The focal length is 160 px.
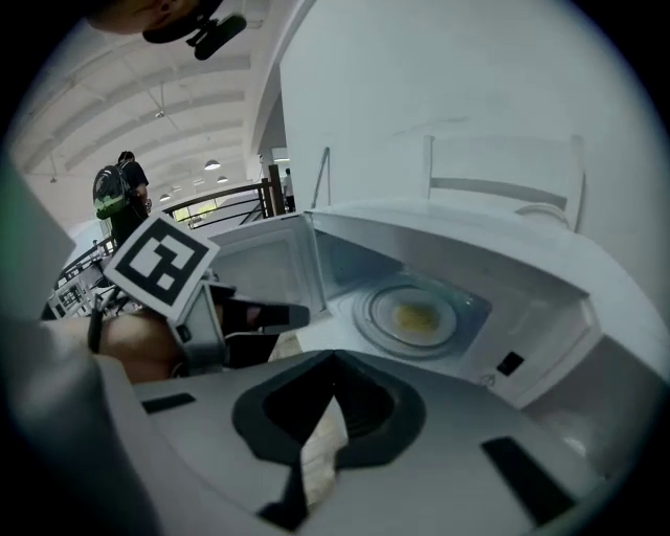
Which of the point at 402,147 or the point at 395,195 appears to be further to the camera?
the point at 395,195

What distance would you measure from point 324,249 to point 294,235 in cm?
6.9

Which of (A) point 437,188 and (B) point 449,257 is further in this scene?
(A) point 437,188

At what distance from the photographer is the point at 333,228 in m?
0.217

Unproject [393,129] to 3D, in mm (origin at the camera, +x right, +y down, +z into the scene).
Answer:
(176, -446, 388)

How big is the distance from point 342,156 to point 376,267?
559mm

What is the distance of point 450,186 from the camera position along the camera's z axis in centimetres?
30.8

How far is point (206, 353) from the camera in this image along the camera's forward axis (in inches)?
2.97

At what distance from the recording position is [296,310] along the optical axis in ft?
0.498

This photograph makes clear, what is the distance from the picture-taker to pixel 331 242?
328mm

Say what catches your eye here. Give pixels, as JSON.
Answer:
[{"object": "pale plate", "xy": [414, 315]}, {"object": "person", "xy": [132, 186]}]

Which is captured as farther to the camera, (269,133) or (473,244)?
(269,133)

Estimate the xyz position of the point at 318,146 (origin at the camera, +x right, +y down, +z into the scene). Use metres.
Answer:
(-0.105, -0.699, 0.754)

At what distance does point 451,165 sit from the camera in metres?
0.284

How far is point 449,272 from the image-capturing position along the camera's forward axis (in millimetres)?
96

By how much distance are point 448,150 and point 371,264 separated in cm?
34.5

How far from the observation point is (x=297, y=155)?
1012 mm

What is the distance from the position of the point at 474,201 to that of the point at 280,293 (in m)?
0.474
